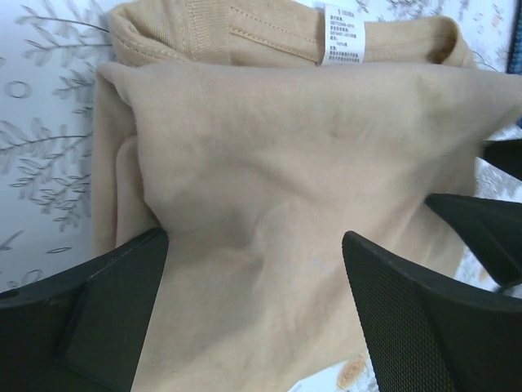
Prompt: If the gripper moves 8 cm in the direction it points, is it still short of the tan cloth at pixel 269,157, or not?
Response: No

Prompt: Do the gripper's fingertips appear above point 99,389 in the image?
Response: Yes.

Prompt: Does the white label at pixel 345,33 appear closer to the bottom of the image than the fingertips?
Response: No.

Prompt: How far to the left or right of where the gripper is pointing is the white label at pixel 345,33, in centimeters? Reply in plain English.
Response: I need to move sideways to line up with the white label at pixel 345,33, and the move is 5.1 cm to the right.

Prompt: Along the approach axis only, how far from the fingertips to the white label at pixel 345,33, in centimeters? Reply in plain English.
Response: Ignoring sideways offset, the white label at pixel 345,33 is ahead of the fingertips along the gripper's axis by 10.2 cm.

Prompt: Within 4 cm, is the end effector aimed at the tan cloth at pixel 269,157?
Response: Yes

